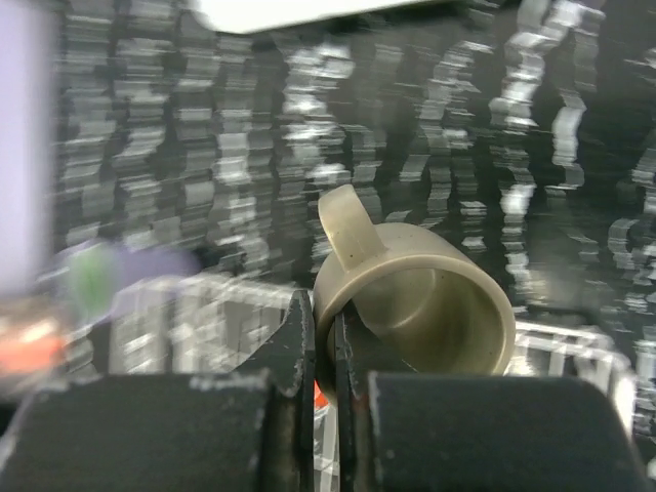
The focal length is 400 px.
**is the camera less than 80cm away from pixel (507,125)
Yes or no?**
Yes.

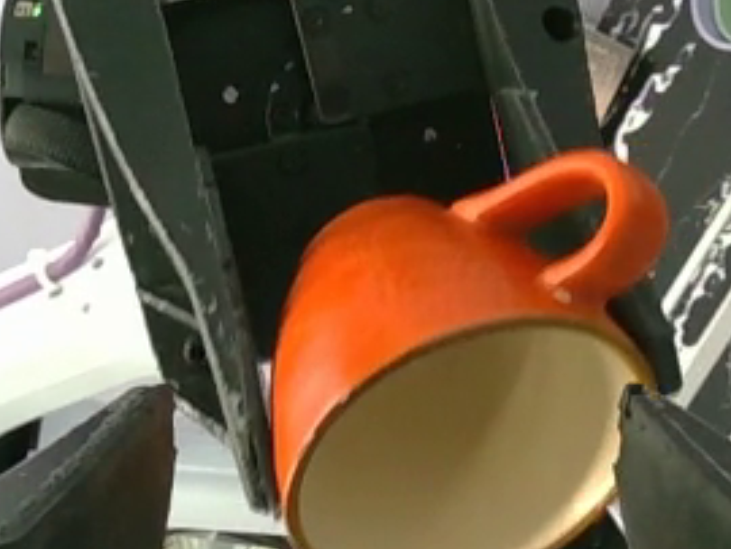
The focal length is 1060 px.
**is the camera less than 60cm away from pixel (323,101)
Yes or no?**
Yes.

